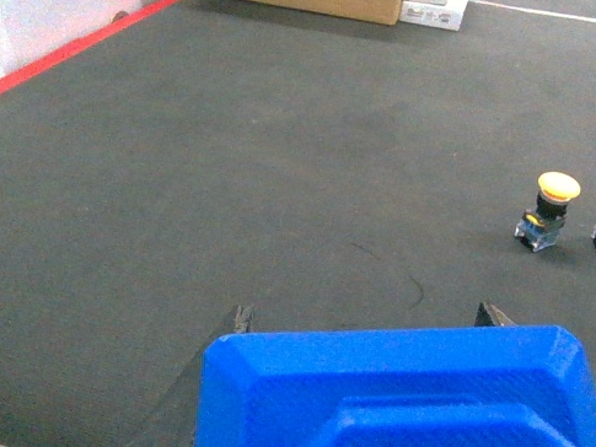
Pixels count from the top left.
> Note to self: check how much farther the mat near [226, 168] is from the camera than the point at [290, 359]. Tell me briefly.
Something like 54.2 centimeters.
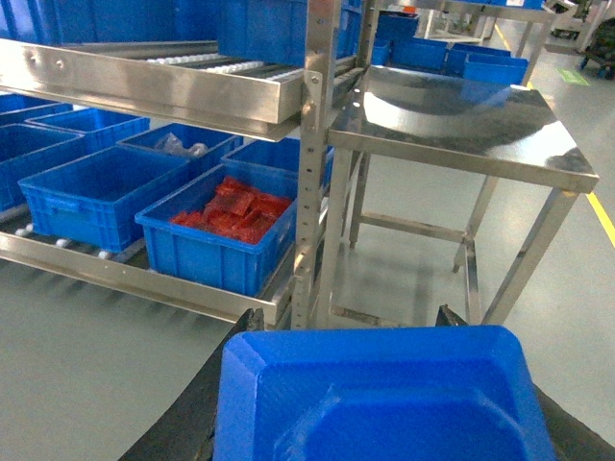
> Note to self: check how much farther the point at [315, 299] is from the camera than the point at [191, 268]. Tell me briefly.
Something like 22.4 centimeters.
